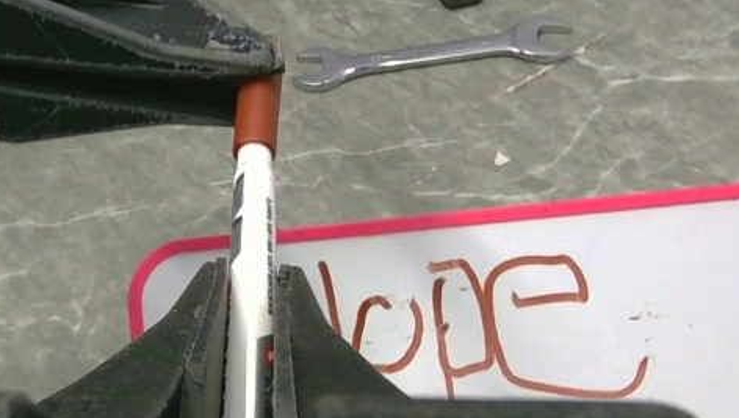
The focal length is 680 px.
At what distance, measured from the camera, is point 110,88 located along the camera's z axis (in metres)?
0.176

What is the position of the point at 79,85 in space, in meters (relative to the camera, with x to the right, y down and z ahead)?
(-0.078, -0.033, 0.174)

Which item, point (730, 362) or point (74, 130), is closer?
point (74, 130)

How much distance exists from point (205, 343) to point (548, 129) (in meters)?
0.457

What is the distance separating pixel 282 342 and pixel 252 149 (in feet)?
0.241

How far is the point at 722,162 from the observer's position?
499mm

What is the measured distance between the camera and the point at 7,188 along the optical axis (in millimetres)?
505

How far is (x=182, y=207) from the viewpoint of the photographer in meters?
0.492

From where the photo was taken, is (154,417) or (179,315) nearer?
(154,417)

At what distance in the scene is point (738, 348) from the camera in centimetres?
27.3

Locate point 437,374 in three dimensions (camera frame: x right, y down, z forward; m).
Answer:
(0.025, 0.065, 0.272)

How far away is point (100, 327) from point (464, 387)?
0.902ft

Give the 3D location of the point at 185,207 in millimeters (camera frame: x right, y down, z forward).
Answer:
(-137, -1, 492)

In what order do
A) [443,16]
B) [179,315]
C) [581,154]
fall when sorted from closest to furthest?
[179,315] → [581,154] → [443,16]

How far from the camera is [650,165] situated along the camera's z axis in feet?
1.638

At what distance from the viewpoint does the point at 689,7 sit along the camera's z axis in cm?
58.4

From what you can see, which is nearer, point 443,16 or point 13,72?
point 13,72

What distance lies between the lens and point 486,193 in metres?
0.490

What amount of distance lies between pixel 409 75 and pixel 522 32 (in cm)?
9.9

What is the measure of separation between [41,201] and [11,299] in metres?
0.083

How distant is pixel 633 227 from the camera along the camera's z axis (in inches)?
10.73

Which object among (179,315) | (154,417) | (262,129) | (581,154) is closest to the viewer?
(154,417)

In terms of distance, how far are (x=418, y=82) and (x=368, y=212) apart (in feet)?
0.419
